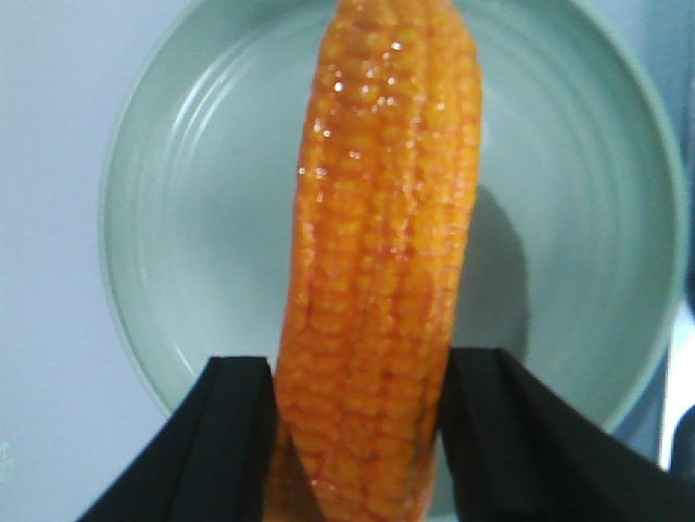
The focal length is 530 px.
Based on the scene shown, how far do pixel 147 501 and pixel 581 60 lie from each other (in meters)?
0.164

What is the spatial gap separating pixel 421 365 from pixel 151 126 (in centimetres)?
15.1

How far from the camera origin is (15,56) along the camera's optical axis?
0.257m

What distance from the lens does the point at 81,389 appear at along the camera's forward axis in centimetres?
24.5

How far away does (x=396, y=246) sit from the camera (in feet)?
0.362

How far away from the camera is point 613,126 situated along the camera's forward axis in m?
0.164

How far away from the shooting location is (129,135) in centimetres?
20.7

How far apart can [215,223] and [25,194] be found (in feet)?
0.353

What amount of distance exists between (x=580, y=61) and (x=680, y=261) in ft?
0.219

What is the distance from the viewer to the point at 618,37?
15.3 centimetres

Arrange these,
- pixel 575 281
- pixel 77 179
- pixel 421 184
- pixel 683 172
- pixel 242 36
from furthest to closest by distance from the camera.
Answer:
pixel 77 179 → pixel 242 36 → pixel 575 281 → pixel 683 172 → pixel 421 184

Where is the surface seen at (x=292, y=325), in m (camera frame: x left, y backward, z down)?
(0.011, -0.119, 0.017)

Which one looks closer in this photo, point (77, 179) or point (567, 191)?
point (567, 191)

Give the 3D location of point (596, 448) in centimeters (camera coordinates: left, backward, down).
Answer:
(-3.9, -8.4, 3.1)

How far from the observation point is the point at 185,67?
205 millimetres

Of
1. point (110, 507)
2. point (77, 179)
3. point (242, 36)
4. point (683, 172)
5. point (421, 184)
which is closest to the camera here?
point (110, 507)

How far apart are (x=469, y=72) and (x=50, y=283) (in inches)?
8.59

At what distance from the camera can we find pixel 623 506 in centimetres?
7.3

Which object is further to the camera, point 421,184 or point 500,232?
point 500,232

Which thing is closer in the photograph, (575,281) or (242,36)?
(575,281)

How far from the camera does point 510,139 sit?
0.598 feet

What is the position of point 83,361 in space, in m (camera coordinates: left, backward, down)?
(0.119, -0.245, 0.051)

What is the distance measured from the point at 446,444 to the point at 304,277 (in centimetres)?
4.5
